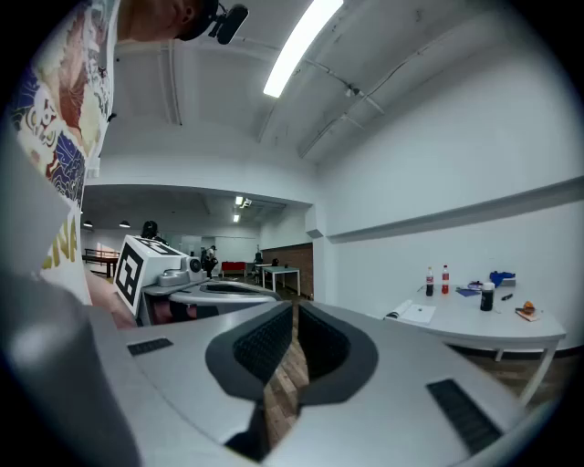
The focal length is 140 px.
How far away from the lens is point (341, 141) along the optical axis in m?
2.181

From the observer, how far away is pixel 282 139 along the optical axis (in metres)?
2.379

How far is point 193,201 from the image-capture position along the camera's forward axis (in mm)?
4635

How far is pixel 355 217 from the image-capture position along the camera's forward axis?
1.961 metres

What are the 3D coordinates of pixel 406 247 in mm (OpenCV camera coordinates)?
(1347, 163, 1384)

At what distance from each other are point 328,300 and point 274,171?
2.620m

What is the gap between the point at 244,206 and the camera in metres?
4.386

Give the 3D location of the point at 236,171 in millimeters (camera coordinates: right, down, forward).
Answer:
(-959, -1044, 2106)

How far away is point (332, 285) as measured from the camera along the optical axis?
249.2cm

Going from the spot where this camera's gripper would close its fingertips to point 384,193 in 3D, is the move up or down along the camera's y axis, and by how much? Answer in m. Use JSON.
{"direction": "up", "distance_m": 0.566}

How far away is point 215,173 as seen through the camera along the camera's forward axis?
1.955 m

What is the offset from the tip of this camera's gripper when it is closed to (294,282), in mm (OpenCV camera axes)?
(15, 1367, 3826)

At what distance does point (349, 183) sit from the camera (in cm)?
208.1

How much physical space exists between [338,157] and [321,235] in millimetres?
1506

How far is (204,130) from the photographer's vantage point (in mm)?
1882

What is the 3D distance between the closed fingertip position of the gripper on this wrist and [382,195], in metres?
1.928

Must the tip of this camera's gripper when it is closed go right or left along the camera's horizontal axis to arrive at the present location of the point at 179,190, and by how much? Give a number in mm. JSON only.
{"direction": "left", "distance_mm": 1888}

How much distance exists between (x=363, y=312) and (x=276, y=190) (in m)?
2.486

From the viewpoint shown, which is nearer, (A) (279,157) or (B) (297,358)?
(B) (297,358)

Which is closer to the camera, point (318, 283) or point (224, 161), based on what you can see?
point (224, 161)

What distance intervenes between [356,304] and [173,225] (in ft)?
22.180

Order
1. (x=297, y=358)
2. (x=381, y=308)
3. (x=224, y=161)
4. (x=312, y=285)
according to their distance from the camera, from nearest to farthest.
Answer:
1. (x=297, y=358)
2. (x=381, y=308)
3. (x=224, y=161)
4. (x=312, y=285)

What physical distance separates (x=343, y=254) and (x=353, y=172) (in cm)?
137.7

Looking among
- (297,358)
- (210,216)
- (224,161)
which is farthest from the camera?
(210,216)

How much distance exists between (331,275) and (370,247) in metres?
0.950

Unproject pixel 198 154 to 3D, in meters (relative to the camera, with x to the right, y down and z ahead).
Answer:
(-1.585, -1.322, 1.838)

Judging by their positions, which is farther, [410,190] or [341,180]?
[341,180]
